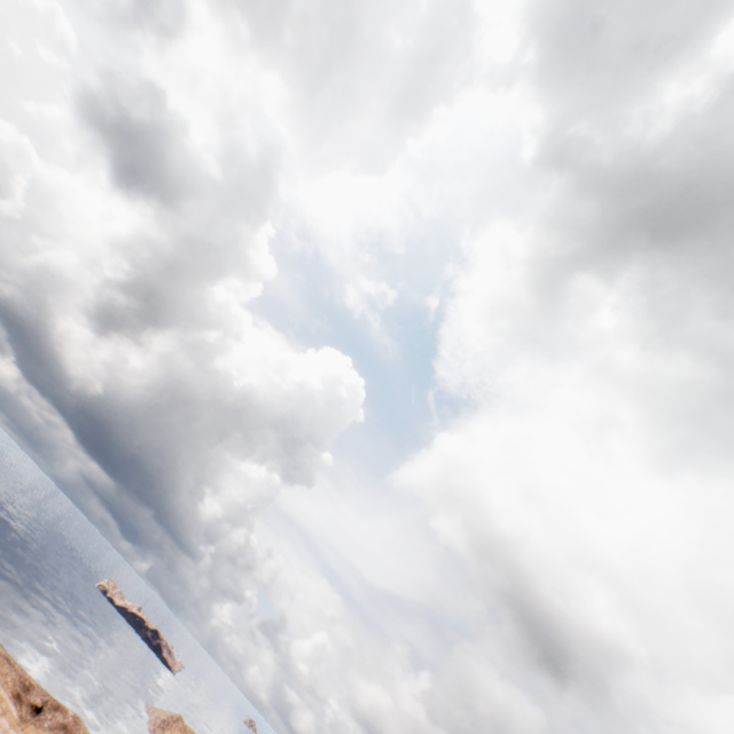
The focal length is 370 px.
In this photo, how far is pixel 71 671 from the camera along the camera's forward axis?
69062 millimetres

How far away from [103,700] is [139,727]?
38.3 ft

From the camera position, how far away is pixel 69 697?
61.1 meters

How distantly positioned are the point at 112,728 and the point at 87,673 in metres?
14.1

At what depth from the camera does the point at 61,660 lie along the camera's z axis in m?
69.0

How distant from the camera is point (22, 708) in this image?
30.8 metres

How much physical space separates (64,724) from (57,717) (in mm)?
977

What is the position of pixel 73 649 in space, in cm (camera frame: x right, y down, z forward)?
(-6203, 5984, 7769)

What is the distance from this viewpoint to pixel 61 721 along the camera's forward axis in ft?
112

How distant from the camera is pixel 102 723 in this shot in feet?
211

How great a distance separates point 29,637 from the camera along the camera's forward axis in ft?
213

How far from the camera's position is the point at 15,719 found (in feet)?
86.1

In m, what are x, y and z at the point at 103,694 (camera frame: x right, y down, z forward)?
(-52.80, 65.69, 73.62)

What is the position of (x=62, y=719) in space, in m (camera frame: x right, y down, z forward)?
(-28.68, 33.21, 34.56)

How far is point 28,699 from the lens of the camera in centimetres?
3253
